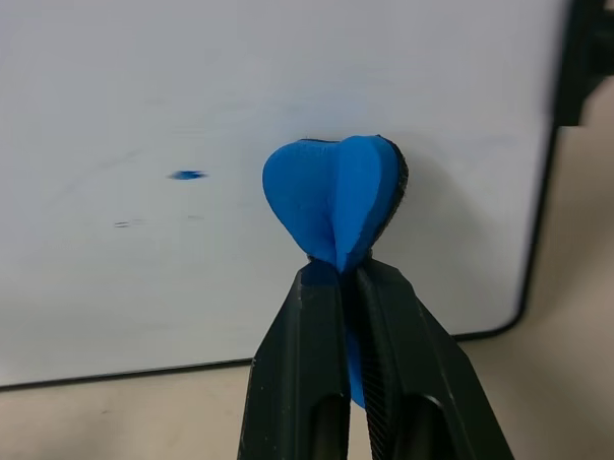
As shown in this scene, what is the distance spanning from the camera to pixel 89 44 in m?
0.09

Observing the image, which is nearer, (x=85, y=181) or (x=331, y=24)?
(x=331, y=24)

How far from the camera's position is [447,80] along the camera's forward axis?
3.76 inches

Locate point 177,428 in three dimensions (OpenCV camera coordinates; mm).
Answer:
(-50, 77, 154)

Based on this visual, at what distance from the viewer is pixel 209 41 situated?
88mm

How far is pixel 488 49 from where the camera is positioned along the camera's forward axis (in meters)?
0.09

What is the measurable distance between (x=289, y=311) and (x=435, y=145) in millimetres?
61

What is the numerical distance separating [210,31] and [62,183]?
0.06 metres

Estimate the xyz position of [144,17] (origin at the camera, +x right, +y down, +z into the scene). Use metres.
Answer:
(-0.035, -0.046, 0.085)

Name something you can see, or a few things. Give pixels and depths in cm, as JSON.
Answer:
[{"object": "blue eraser", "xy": [332, 191], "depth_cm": 9.5}]

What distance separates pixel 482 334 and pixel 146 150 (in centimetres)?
13.0

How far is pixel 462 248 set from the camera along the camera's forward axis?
0.12m

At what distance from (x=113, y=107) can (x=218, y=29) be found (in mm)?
33

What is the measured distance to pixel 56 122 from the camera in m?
0.10

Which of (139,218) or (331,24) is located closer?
(331,24)

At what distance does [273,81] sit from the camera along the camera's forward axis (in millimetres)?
94

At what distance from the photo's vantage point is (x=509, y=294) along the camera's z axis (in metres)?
0.14
